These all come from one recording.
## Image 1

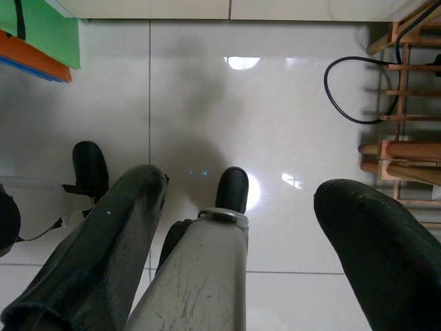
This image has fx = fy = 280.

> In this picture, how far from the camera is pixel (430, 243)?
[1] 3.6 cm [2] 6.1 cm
[2]
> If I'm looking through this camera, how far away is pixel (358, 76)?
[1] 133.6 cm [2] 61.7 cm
[2]
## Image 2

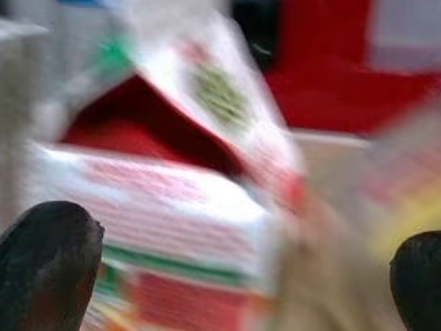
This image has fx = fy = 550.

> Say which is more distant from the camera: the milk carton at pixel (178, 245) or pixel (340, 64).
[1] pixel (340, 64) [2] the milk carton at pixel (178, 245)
[1]
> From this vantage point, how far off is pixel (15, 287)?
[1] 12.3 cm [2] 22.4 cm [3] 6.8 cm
[3]
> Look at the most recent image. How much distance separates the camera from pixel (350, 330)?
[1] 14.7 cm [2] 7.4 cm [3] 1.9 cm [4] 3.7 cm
[1]
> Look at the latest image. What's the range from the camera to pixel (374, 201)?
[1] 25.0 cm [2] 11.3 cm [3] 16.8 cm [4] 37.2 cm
[3]
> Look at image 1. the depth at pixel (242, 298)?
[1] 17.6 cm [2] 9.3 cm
[1]
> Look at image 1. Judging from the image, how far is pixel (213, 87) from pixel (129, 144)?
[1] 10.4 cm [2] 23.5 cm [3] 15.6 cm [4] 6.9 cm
[2]
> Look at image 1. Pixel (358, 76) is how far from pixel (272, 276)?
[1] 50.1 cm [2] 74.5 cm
[1]
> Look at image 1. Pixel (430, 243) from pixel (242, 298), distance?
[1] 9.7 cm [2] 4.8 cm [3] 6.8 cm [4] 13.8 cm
[4]
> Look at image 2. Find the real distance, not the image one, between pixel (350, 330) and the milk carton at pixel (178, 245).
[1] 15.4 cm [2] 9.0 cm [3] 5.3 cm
[3]
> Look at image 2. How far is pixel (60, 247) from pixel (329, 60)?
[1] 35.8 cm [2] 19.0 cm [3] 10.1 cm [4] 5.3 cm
[1]
